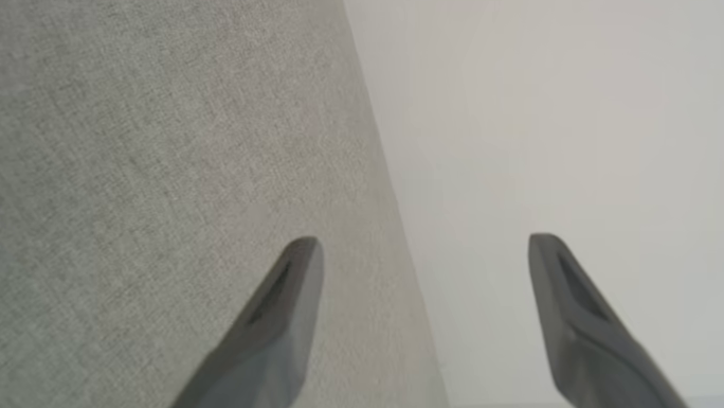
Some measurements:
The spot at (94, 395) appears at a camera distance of 16 centimeters.
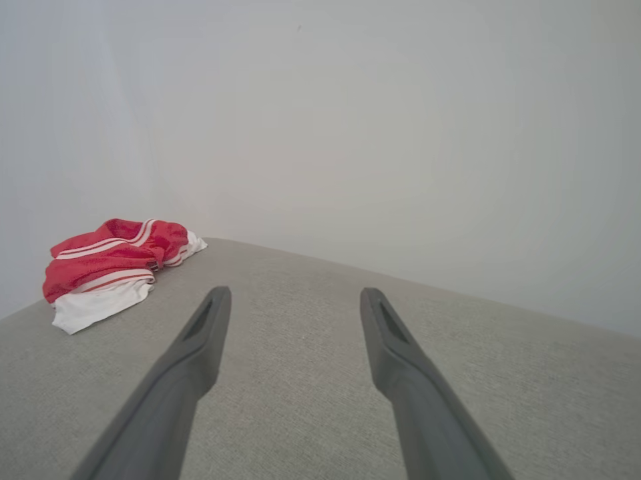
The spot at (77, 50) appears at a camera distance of 74 centimeters.
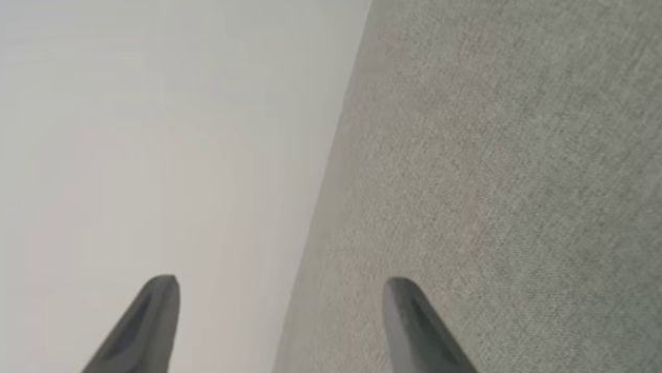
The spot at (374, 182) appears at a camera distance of 29 centimeters.
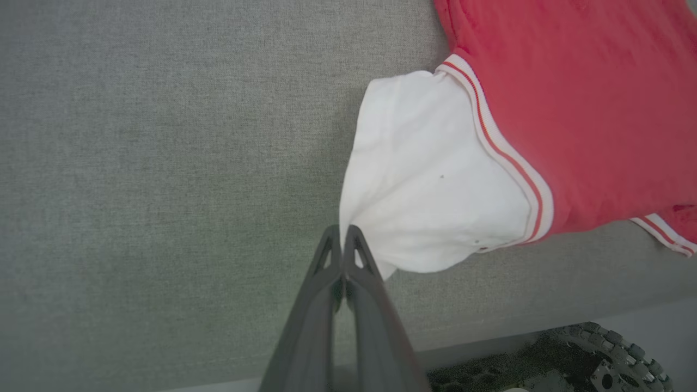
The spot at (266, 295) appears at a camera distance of 16 centimeters.
